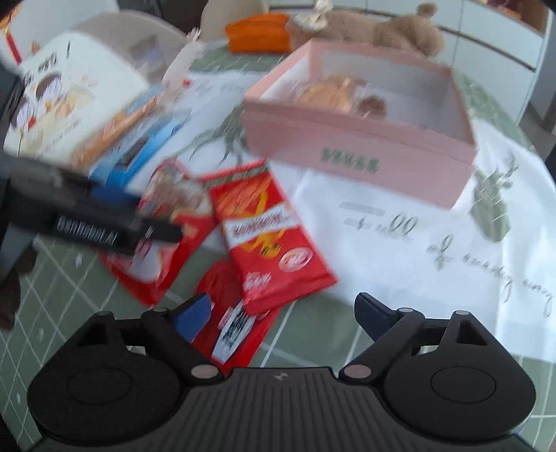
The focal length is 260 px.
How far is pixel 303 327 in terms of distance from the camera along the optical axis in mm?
160

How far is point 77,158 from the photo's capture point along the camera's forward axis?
26.9cm

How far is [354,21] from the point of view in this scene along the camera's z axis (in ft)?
0.937

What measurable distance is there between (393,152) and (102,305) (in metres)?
0.270

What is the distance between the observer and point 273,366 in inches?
5.80

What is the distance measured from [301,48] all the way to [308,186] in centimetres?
19.5

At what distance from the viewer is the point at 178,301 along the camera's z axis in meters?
0.177

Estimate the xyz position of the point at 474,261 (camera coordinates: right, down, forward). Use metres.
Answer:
(0.155, 0.022, 0.164)

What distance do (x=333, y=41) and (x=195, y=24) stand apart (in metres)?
1.384

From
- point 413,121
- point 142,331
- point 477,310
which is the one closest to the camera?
point 142,331

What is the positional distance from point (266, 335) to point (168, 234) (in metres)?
0.098

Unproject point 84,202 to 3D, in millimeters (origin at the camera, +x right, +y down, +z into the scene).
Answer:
(-107, -17, 110)

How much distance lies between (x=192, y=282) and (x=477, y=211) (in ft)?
0.830

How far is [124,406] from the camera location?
38 mm

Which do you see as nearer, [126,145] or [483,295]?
[483,295]

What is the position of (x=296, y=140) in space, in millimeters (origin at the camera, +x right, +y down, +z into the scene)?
(12, -79, 207)

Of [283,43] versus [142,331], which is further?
[283,43]

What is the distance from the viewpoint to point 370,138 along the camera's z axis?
0.572ft

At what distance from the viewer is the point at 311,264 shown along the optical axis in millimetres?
172

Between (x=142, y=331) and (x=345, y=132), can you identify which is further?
(x=345, y=132)

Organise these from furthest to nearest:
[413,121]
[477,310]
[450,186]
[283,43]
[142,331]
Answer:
[283,43], [413,121], [450,186], [477,310], [142,331]

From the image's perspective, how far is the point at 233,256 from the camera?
0.576 feet

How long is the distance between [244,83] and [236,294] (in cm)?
32.6
